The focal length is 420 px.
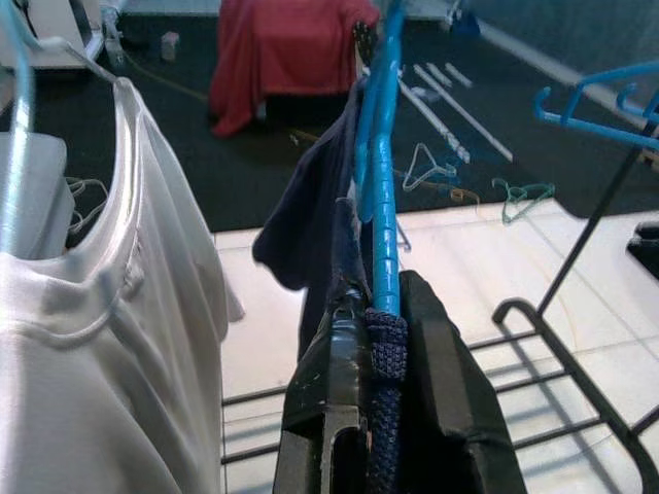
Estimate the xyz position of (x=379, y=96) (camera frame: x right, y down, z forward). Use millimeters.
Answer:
(16, -52, 143)

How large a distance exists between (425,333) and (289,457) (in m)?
0.030

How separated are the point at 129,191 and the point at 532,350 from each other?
3.270 feet

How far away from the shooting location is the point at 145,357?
28.4 centimetres

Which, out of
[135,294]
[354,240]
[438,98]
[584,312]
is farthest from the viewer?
[438,98]

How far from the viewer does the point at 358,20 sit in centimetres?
140.9

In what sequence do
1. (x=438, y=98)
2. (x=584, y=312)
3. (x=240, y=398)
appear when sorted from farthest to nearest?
(x=438, y=98)
(x=584, y=312)
(x=240, y=398)

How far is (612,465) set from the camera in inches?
33.49

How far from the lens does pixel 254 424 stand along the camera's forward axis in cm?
84.1

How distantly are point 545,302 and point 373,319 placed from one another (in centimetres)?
96.7

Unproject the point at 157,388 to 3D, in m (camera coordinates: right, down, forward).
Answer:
(-0.127, 0.101, 0.301)

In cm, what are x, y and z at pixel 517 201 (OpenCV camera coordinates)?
(63.1, -16.1, 142.9)

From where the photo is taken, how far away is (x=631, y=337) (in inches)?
42.72

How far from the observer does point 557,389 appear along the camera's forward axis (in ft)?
3.119

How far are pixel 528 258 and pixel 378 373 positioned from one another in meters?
1.303

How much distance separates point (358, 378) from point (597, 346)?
47.71 inches

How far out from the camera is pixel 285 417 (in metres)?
0.068

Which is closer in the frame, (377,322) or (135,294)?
(377,322)

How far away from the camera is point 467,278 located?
45.86 inches

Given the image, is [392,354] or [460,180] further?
[460,180]

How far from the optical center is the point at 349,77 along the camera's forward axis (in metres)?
1.512

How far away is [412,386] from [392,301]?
0.76 inches

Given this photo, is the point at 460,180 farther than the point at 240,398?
Yes
